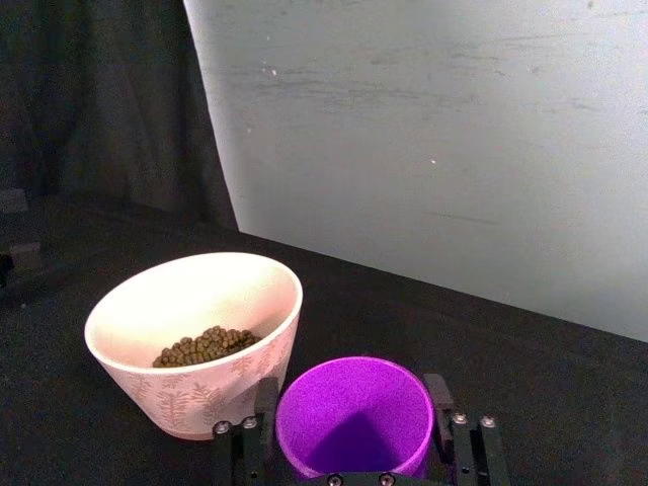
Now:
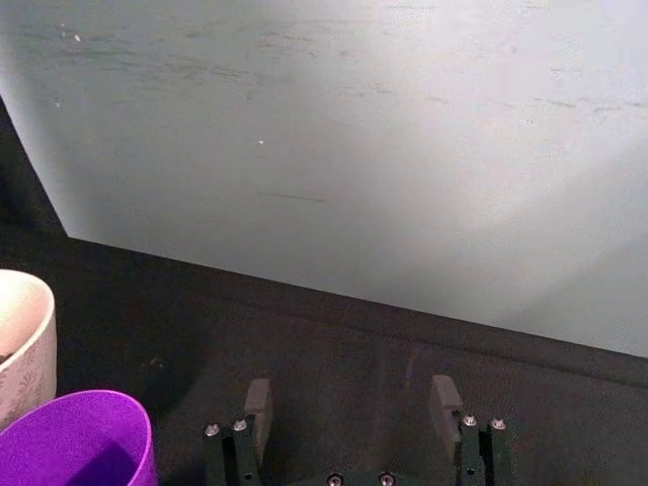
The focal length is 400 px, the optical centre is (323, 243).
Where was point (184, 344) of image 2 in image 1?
[387, 344]
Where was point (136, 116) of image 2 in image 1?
[314, 138]
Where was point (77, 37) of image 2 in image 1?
[274, 72]
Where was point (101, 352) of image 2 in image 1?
[311, 341]
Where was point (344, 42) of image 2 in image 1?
[538, 57]
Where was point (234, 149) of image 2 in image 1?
[405, 168]
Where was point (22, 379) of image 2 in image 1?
[283, 347]
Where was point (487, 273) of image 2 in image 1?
out of view
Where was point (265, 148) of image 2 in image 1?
[437, 167]
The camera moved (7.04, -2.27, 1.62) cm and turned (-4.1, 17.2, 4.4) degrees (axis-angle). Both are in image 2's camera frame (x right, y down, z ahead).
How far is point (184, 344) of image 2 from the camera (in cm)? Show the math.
In image 1: (387, 344)
Lens distortion: small
Without the rotation = (387, 344) rotated by (4.1, -17.2, -4.4) degrees = (272, 313)
Disparity in x = 272 - 184 = 88 px
Pixels from centre = 272 - 323 = -51 px
Depth = (focal length * move right - pixels from centre * move ahead) / disparity = (400 * 7.04 - (-51) * 1.62) / 88 = (2816 - (-82.62)) / 88 = 2898.62 / 88 = 32.9 cm
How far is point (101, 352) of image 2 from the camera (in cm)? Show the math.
In image 1: (311, 341)
Lens distortion: small
Without the rotation = (311, 341) rotated by (4.1, -17.2, -4.4) degrees = (194, 321)
Disparity in x = 194 - 101 = 93 px
Pixels from centre = 194 - 323 = -129 px
Depth = (focal length * move right - pixels from centre * move ahead) / disparity = (400 * 7.04 - (-129) * 1.62) / 93 = (2816 - (-208.98)) / 93 = 3024.98 / 93 = 32.5 cm
